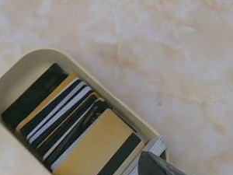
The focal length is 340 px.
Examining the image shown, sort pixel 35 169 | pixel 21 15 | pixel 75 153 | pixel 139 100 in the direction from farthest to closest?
pixel 21 15
pixel 139 100
pixel 35 169
pixel 75 153

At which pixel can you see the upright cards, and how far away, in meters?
(79,138), 0.334 meters

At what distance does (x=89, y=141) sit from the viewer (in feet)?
1.091

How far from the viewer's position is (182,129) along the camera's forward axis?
1.230ft

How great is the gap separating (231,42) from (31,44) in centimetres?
23.4

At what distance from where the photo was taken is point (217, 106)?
0.386 m

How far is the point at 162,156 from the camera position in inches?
13.29

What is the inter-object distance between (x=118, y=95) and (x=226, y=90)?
11.9cm

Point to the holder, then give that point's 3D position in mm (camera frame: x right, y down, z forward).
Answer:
(5, 83), at (-119, -4, 350)

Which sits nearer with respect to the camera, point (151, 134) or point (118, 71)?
point (151, 134)

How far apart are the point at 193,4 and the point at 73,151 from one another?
233 millimetres

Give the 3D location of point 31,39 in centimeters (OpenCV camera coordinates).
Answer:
(-10.3, -5.7, 40.0)

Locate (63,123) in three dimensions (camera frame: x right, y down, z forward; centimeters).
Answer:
(-5.5, 3.7, 34.3)

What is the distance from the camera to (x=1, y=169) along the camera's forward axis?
1.135ft

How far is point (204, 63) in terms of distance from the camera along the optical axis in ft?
1.323

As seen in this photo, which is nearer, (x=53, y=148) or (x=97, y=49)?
(x=53, y=148)

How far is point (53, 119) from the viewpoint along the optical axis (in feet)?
1.129

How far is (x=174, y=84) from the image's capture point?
39.2 cm

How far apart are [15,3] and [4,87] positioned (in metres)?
0.124
